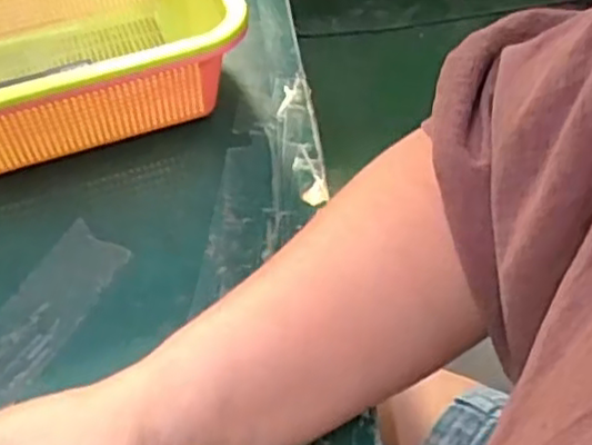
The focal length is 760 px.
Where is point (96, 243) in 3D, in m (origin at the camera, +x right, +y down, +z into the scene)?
(-0.110, 0.011, 0.420)

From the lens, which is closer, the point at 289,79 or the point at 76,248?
the point at 76,248

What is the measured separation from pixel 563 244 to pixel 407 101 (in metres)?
1.320

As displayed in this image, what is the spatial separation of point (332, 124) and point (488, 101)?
1308 millimetres

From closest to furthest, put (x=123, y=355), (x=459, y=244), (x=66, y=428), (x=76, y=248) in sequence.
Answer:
(x=66, y=428)
(x=459, y=244)
(x=123, y=355)
(x=76, y=248)

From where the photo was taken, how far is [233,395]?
270 millimetres

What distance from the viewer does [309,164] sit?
452 millimetres

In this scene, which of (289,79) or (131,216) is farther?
(289,79)

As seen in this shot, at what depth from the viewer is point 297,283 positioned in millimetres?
296

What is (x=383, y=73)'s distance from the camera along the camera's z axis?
1.487 meters

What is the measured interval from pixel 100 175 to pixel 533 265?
27.1cm

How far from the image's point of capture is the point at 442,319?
31.4cm

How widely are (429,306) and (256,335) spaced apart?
0.243 feet

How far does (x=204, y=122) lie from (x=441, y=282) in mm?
220

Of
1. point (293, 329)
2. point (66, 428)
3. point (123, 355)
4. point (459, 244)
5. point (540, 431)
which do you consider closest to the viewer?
point (540, 431)

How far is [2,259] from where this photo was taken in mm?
414

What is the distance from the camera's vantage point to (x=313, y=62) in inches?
58.69

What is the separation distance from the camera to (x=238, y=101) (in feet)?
1.605

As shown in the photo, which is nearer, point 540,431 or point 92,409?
point 540,431

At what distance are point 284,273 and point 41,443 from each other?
0.362 feet

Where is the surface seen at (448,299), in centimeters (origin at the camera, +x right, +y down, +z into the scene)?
(6.1, 3.0, 31.2)

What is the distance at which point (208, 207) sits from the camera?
433mm

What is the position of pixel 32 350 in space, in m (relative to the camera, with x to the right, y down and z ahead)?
(-0.129, 0.062, 0.377)
